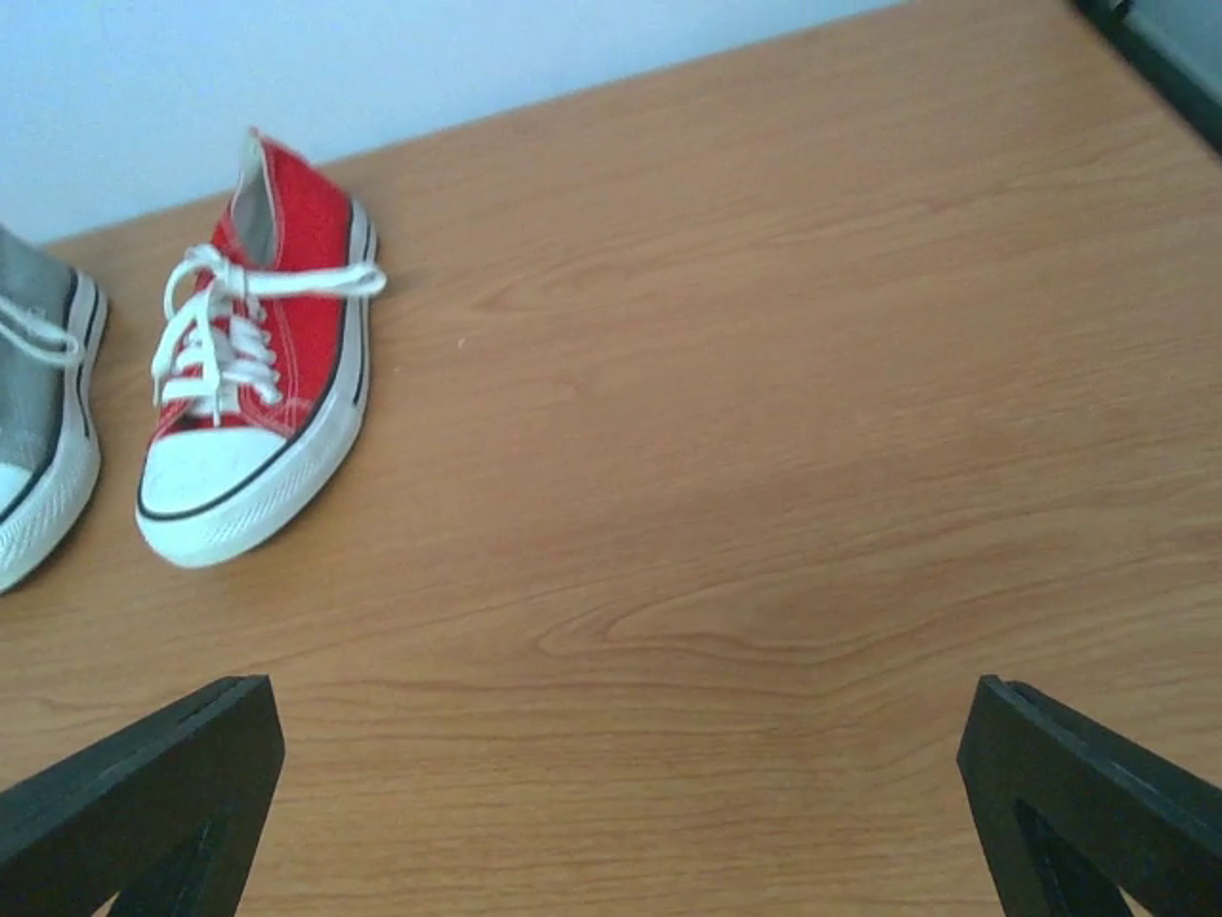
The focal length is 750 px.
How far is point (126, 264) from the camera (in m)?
0.515
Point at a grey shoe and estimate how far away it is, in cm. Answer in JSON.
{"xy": [52, 310], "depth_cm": 43.2}
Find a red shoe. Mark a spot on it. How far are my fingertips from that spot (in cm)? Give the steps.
Where the fingertips would meet: at (620, 722), depth ≈ 9.5 cm
Red shoe: at (260, 363), depth ≈ 34.7 cm
Ahead = object depth - fingertip depth = 34.7 - 9.5 = 25.2 cm
Right of the fingertips ≈ -16.5 cm
Down from the fingertips ≈ -7.7 cm
Straight-line distance = √(ahead² + right² + down²) = √(25.2² + (-16.5)² + (-7.7)²) = 31.1 cm
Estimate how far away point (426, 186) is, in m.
0.479
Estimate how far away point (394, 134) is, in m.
0.525
